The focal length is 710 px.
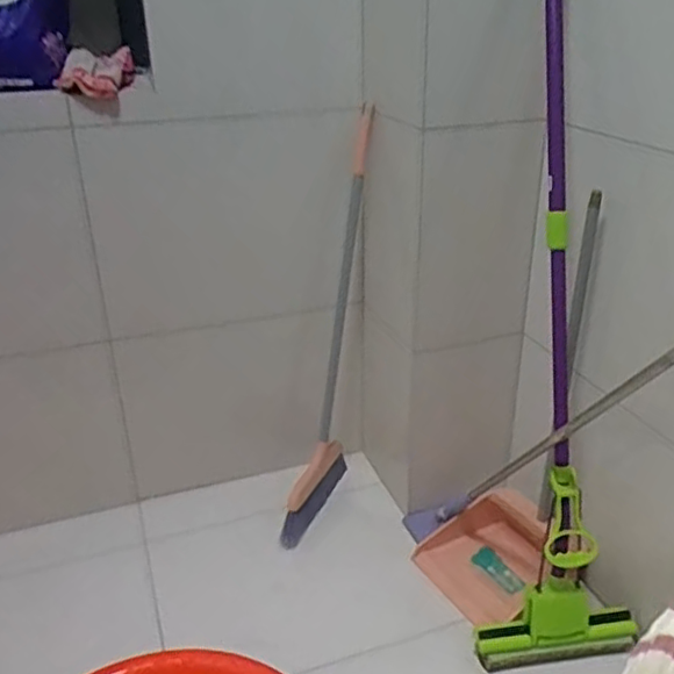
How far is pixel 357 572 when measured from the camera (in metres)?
1.41

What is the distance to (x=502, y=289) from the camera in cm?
142.3

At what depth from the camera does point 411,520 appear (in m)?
1.50

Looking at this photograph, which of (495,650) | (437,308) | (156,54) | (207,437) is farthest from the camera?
(207,437)

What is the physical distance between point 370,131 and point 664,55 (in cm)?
56.1

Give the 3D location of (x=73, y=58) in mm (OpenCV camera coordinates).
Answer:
(-589, -622, 1580)

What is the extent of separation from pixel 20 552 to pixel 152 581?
1.177 ft

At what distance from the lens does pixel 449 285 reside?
1.40 m

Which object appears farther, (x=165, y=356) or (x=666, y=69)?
(x=165, y=356)

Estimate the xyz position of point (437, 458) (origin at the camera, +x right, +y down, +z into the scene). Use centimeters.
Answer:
(21.5, 25.9, 150.8)

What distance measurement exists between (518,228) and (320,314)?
460mm

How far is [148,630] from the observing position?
4.645 ft

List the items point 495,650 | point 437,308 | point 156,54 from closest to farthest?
point 495,650
point 437,308
point 156,54

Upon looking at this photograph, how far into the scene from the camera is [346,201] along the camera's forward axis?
1.50 metres

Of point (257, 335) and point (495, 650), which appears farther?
point (257, 335)

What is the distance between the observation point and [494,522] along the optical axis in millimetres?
1508

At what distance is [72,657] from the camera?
139.5cm

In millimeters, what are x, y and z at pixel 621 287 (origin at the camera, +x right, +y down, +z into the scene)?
(490, -85, 1218)

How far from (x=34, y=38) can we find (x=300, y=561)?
127.3 centimetres

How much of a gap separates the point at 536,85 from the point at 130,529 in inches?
49.46

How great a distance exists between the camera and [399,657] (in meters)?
1.22

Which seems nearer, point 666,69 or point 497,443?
point 666,69

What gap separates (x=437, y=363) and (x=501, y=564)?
16.50 inches
